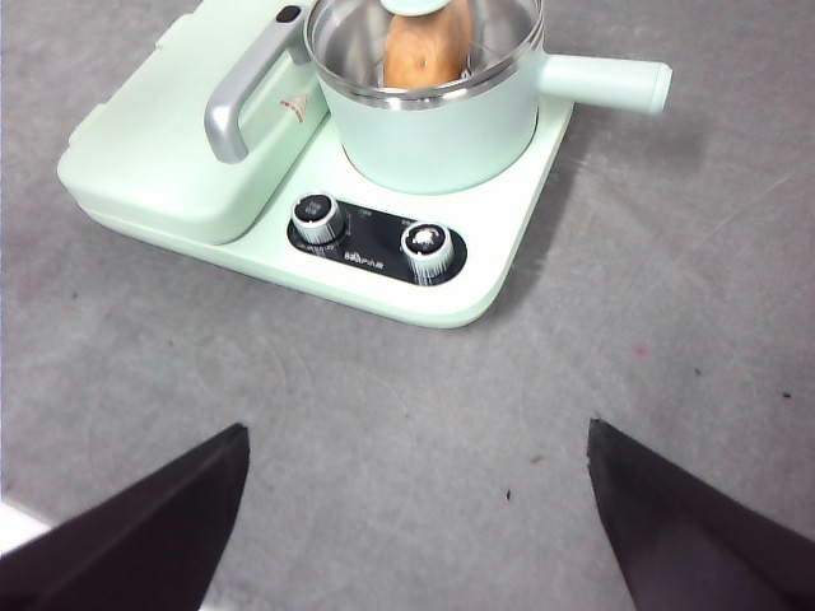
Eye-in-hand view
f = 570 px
Prompt: Robot, how far are your fingertips from the oblong orange-brown potato at x=423, y=51? (Unit: centimetres) Format: JSON
Response: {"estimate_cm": 32.3}

